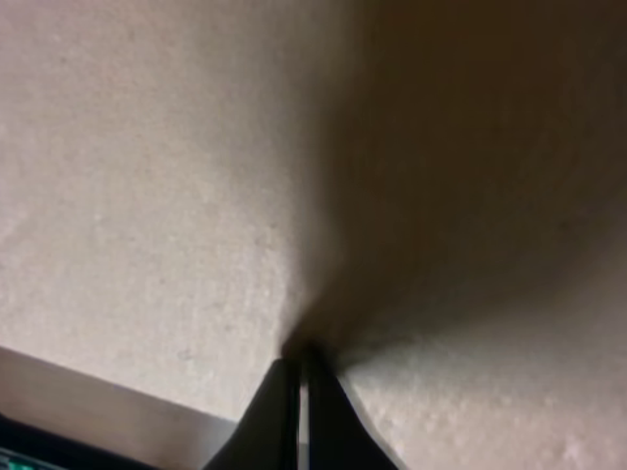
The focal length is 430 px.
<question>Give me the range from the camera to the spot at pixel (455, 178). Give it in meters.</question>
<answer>0.075</answer>
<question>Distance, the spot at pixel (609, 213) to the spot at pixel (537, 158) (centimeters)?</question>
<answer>1.6</answer>
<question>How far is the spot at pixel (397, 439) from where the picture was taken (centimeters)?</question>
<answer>9.9</answer>
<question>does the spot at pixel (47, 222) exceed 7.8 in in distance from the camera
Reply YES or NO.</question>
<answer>NO</answer>
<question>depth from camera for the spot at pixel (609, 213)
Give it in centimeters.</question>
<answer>7.3</answer>
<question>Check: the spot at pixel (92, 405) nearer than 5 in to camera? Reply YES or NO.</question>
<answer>NO</answer>
